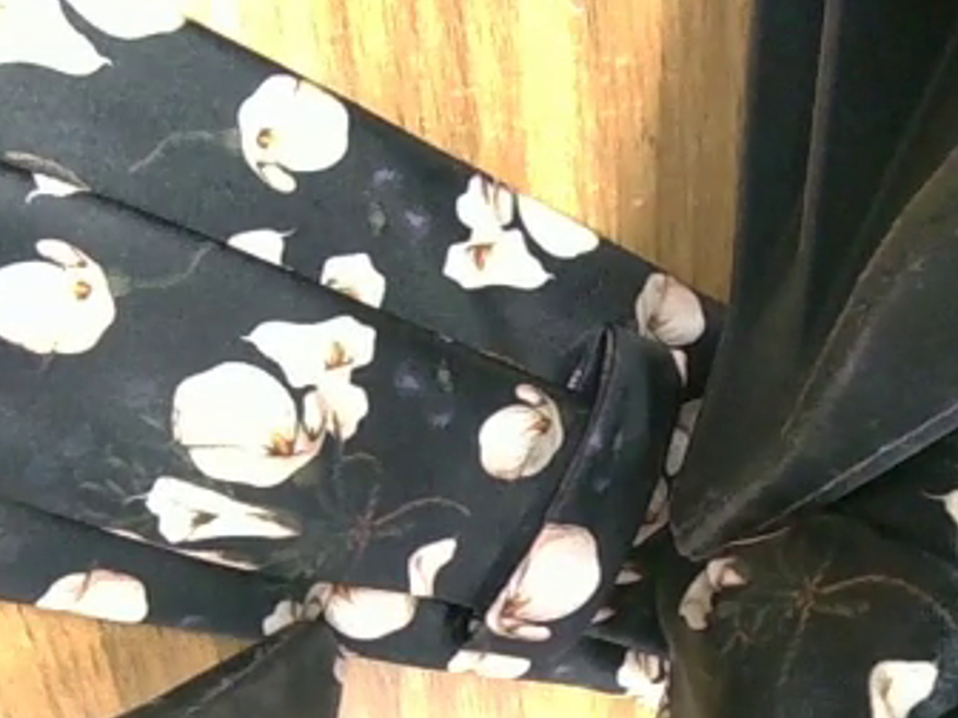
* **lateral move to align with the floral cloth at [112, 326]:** left 47 mm
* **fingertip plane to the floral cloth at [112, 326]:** 6 mm
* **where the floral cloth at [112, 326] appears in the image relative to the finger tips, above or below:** above
